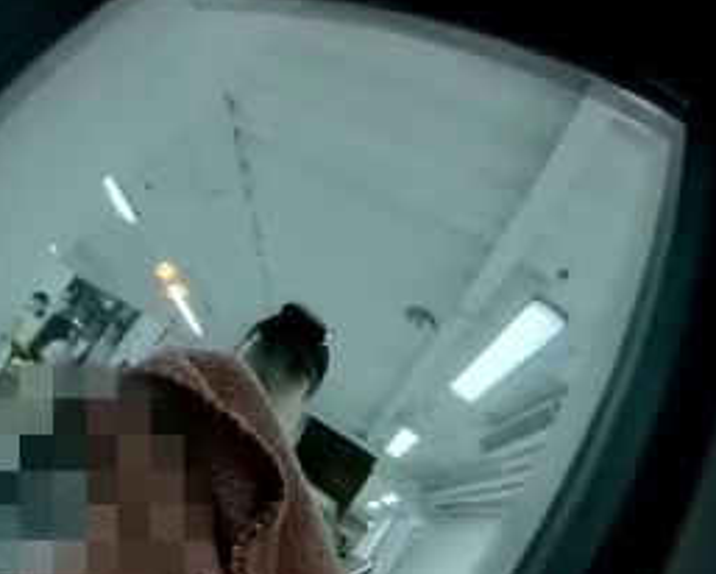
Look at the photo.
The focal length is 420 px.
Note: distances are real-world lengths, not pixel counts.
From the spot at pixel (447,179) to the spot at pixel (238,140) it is 4.2 ft.
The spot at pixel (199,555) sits 0.2 ft from the camera.
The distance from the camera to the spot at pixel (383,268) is 9.2 ft.
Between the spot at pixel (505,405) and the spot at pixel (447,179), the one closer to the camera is the spot at pixel (447,179).
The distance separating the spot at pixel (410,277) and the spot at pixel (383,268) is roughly 0.6 ft.
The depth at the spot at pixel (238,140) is 8.5 ft.
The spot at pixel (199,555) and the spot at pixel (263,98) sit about 8.1 ft from each other.
